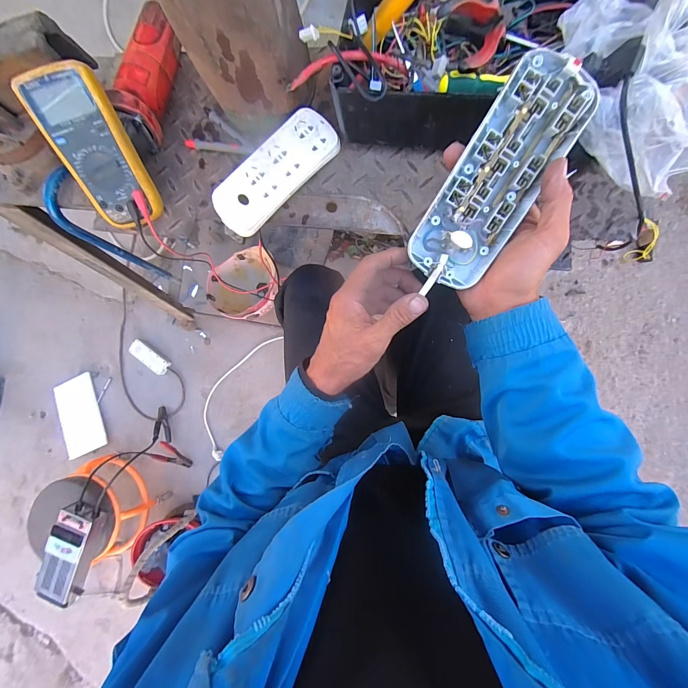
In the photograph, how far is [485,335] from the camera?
311 mm

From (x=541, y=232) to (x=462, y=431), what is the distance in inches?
12.61

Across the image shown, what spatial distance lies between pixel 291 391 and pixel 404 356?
299 mm

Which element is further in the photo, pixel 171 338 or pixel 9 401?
pixel 9 401

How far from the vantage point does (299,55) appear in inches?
16.52

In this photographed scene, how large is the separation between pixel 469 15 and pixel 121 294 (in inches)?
56.25

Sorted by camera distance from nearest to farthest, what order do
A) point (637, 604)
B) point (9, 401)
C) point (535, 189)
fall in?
point (637, 604) → point (535, 189) → point (9, 401)

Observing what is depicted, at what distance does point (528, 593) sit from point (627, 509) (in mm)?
131

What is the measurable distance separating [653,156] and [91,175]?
649mm

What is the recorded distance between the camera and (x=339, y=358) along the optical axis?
12.33 inches

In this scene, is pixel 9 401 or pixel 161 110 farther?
pixel 9 401

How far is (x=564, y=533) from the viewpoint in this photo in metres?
0.246

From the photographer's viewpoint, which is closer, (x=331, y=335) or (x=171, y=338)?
(x=331, y=335)

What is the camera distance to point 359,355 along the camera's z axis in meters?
0.305

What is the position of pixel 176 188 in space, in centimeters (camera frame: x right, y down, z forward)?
(-25.8, -23.9, 48.6)

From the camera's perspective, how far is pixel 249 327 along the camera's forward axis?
3.902 ft

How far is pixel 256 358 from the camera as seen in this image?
1.192m

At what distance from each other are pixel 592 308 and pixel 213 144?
3.809ft

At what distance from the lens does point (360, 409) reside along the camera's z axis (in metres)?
0.536

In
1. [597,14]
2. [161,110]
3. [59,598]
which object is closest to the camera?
[597,14]

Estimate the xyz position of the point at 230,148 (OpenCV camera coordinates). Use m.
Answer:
(-0.171, -0.295, 0.478)

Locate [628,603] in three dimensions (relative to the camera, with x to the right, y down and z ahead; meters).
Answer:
(0.179, 0.164, 0.200)

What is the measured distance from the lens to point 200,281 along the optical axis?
50.63 inches
